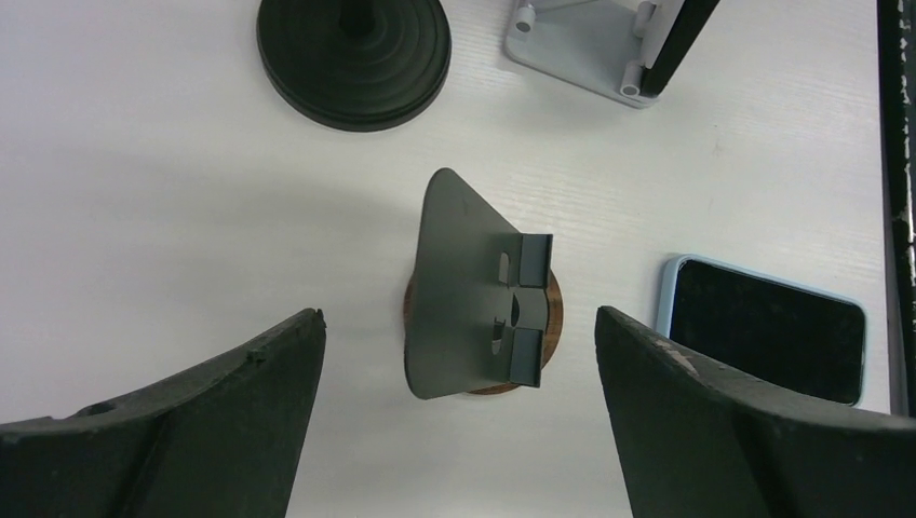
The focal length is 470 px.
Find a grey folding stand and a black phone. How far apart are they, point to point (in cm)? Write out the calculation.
Grey folding stand: at (475, 323), depth: about 16.6 cm
Black phone: at (777, 328), depth: about 29.8 cm
Gap in the image plane: about 19.8 cm
Depth gap = 29.8 - 16.6 = 13.2 cm
Total distance = sqrt(gap in the image plane^2 + depth gap^2) = sqrt(19.8^2 + 13.2^2) = 23.8 cm
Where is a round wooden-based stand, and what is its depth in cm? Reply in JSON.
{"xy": [554, 299], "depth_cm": 27.6}
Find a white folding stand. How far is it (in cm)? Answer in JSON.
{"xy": [587, 40], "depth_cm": 31.1}
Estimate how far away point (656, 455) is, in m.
0.10
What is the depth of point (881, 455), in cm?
4.8
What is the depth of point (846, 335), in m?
0.31
